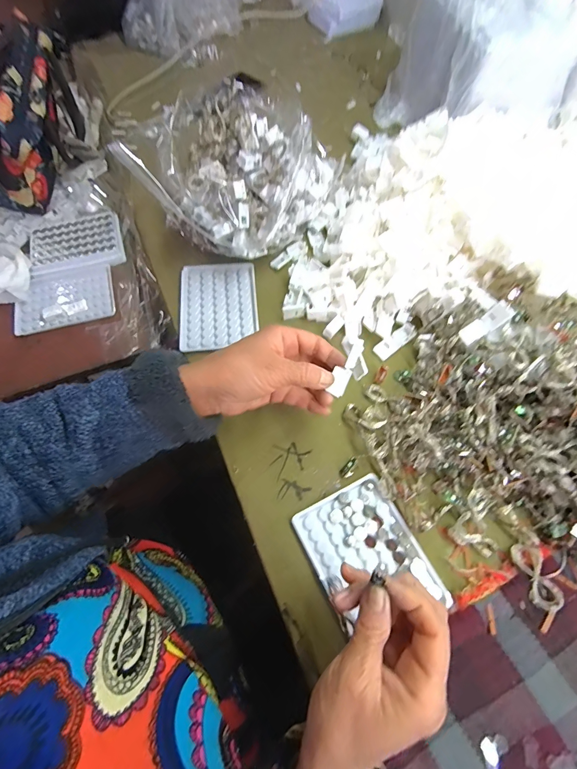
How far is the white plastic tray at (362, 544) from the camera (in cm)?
33.3
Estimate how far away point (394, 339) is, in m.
0.432
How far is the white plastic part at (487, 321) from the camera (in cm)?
37.5
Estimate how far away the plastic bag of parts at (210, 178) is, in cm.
45.1
